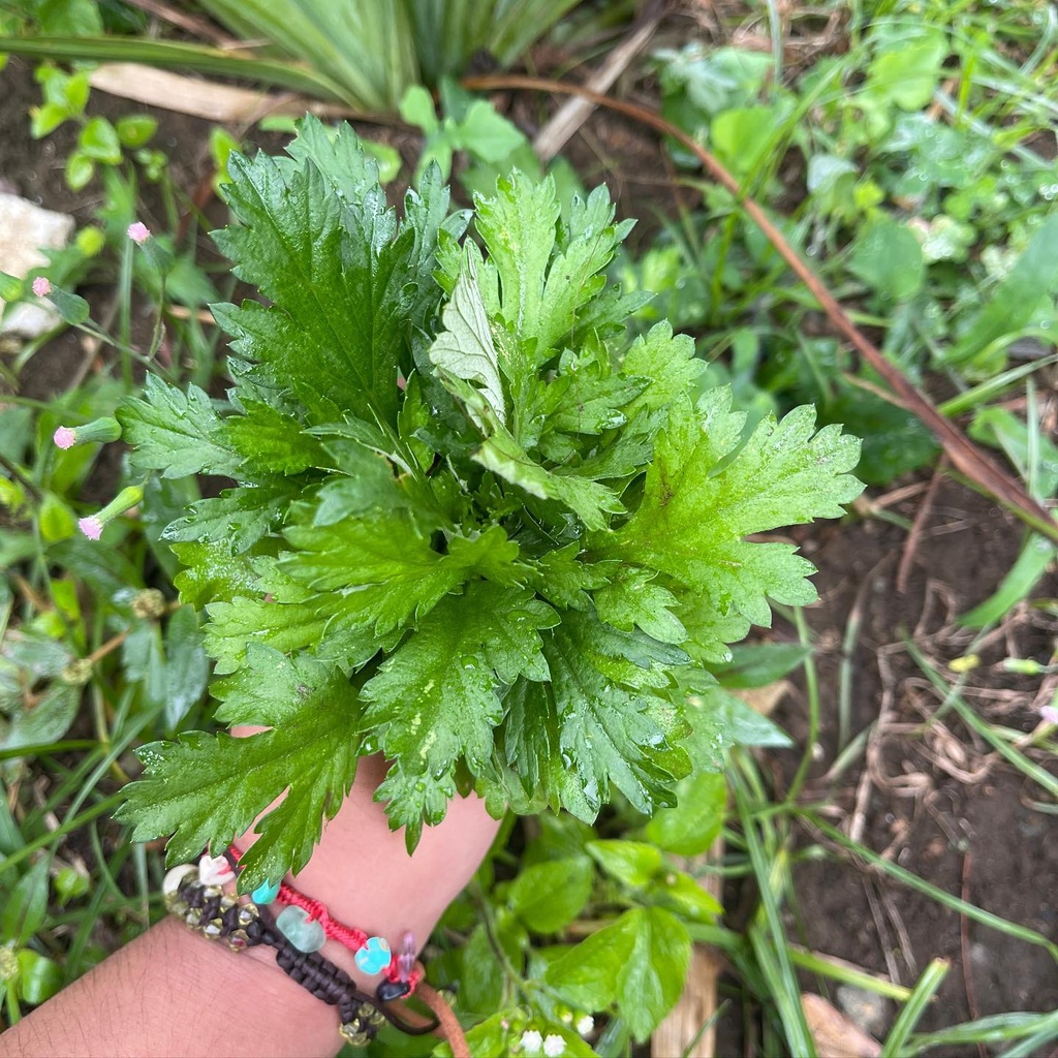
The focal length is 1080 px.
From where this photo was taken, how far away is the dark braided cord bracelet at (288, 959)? approximately 23.9 cm
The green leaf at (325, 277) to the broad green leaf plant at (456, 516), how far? approximately 5.4 cm
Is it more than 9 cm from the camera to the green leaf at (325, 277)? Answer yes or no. yes
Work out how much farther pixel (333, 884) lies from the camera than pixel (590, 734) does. approximately 3.3 cm
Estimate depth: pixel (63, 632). approximately 31.1 cm
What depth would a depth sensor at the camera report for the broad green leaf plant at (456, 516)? approximately 22.3 cm
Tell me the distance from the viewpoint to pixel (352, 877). approximately 24.8 cm
